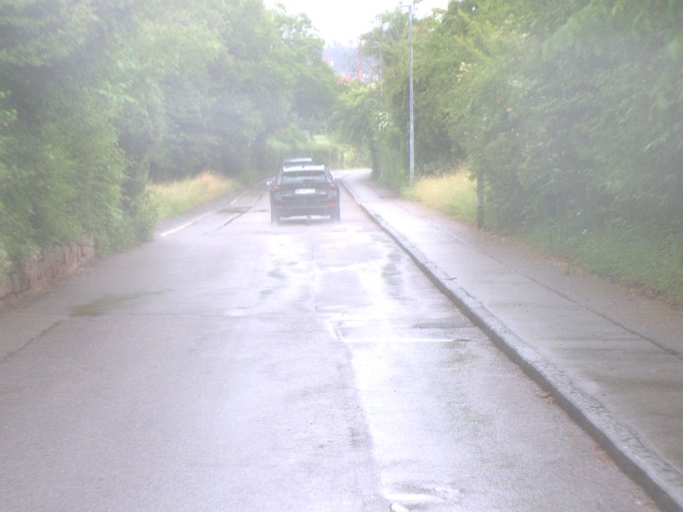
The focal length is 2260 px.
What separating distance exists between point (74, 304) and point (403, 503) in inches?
639

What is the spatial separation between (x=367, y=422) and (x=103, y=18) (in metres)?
9.99

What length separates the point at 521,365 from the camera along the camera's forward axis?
17827 mm

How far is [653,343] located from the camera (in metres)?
17.7

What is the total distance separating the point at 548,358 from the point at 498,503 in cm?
635

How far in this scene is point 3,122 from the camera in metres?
20.0

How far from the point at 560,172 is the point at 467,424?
1829 centimetres

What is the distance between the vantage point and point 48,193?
79.5ft

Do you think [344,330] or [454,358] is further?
[344,330]

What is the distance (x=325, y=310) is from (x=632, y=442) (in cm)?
1361

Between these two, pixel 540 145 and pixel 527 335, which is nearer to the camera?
pixel 527 335

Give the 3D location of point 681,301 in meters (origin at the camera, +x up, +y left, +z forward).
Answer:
(-0.43, -3.26, 21.65)

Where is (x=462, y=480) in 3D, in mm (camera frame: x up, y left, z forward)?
(-1123, -612, 11420)

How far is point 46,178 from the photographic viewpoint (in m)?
24.3

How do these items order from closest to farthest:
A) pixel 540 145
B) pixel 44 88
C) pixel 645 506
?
pixel 645 506 → pixel 44 88 → pixel 540 145

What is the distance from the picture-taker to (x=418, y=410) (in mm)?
14435

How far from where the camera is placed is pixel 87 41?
907 inches

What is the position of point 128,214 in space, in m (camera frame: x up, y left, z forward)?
(0.69, 3.57, 37.73)

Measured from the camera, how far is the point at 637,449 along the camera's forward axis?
11553 mm

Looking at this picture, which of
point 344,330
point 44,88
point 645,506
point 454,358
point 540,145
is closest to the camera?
point 645,506

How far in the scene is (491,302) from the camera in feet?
78.6

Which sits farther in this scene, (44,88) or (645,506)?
(44,88)

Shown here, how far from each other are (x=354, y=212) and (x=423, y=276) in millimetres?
23014
